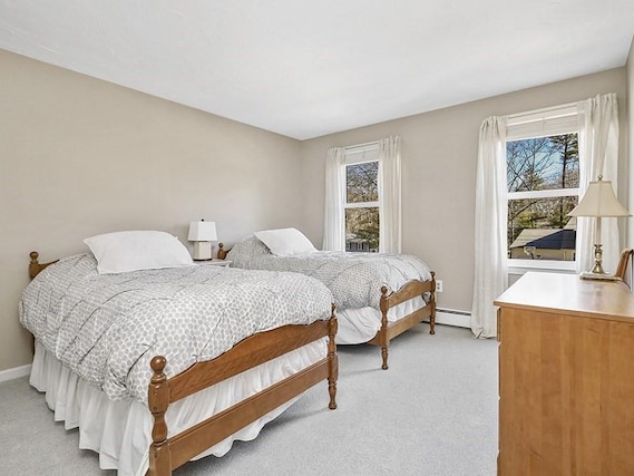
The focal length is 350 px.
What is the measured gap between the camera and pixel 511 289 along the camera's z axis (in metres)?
1.60

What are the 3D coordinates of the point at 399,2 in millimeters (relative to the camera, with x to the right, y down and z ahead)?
(495, -1408, 2066)

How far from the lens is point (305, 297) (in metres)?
2.07

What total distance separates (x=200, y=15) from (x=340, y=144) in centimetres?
290

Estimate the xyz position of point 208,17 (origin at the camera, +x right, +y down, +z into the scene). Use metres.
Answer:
(-0.68, -1.40, 2.19)

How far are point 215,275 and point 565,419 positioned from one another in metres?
1.94

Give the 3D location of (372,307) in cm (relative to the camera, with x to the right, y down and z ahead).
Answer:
(47, 59, 293)

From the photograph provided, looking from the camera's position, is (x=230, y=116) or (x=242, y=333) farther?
(x=230, y=116)

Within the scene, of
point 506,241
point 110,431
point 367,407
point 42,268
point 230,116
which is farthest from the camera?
point 230,116

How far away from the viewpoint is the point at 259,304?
1.79m

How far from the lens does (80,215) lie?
3004mm

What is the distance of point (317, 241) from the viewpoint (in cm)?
517

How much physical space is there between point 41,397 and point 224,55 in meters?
2.76

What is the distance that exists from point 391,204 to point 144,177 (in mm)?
2761

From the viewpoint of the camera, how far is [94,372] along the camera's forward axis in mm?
1503

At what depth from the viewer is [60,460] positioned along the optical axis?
170 centimetres

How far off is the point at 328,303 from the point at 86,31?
2458mm

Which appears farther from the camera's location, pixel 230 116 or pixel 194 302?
pixel 230 116

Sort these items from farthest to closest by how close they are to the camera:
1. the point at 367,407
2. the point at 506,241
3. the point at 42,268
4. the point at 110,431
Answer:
the point at 506,241 > the point at 42,268 > the point at 367,407 > the point at 110,431

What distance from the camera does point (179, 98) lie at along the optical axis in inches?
140

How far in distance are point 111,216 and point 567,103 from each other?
433 cm

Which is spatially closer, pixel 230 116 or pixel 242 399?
pixel 242 399

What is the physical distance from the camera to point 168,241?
119 inches
